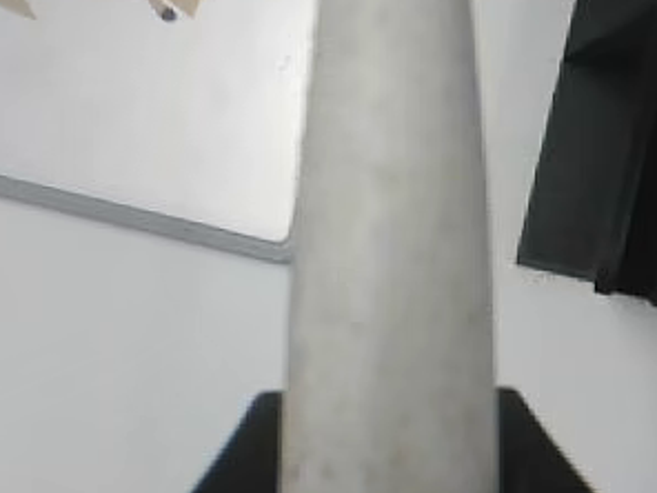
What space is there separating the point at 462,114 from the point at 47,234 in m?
0.36

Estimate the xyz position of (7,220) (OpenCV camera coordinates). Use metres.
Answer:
(-0.127, -0.010, 0.444)

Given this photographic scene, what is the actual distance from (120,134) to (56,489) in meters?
0.14

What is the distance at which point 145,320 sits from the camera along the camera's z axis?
1.412ft

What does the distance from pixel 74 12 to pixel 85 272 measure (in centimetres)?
10.2

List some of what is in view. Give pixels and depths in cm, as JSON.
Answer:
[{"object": "handle", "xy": [385, 156], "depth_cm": 9.3}]

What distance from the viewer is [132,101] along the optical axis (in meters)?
0.43

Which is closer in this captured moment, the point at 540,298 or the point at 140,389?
the point at 540,298

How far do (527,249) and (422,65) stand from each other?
0.992 feet

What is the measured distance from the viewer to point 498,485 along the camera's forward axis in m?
0.10

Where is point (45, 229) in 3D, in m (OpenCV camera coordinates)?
(-0.111, -0.007, 0.440)

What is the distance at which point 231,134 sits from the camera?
0.42m

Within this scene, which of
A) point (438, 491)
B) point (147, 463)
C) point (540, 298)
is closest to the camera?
point (438, 491)

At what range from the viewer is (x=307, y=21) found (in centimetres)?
41.0

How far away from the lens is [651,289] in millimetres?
281

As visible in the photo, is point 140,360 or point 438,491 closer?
point 438,491

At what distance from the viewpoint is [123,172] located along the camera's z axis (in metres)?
0.43

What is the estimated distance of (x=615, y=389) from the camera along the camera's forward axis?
385 millimetres
